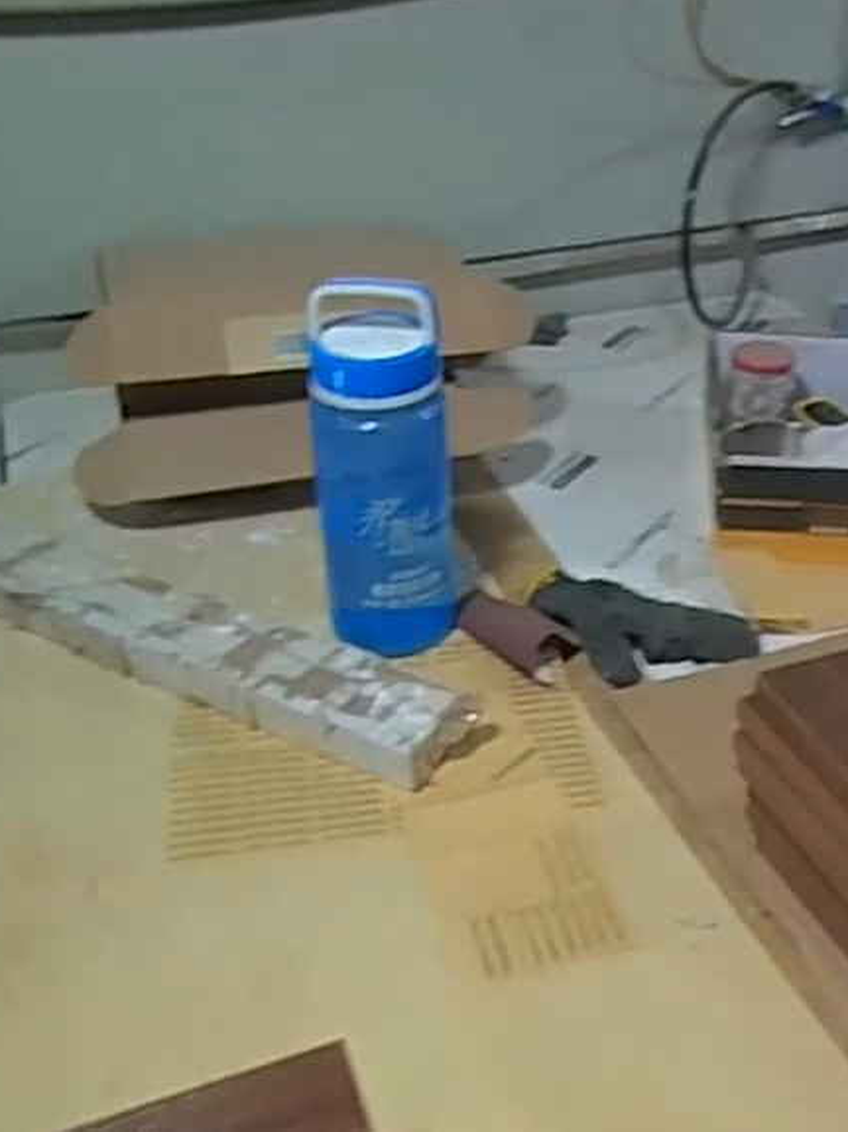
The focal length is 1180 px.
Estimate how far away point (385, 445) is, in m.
0.84
